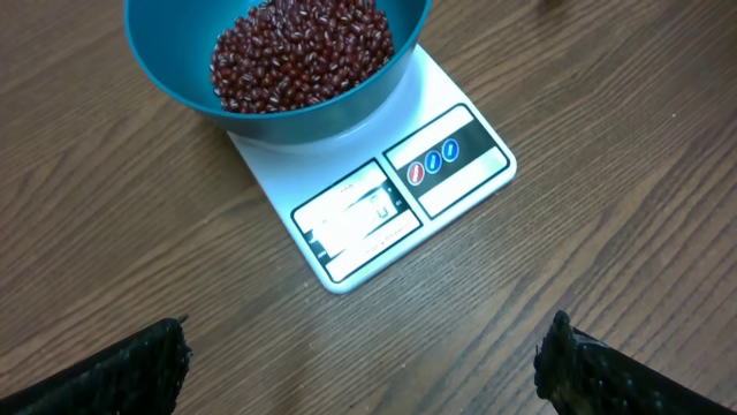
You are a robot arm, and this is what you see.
Question: What distance separates point (403, 137) from point (462, 387)? (in cm) Digits only.
Answer: 16.2

Question: What distance separates point (348, 278) from point (579, 31)? (in cm) Digits only.
Answer: 26.8

Question: What distance separates point (259, 206) from point (266, 164)? (in cm) Digits only.
Answer: 3.3

Question: what depth is point (462, 387) at
(in cm) Digits only.
Answer: 22.3

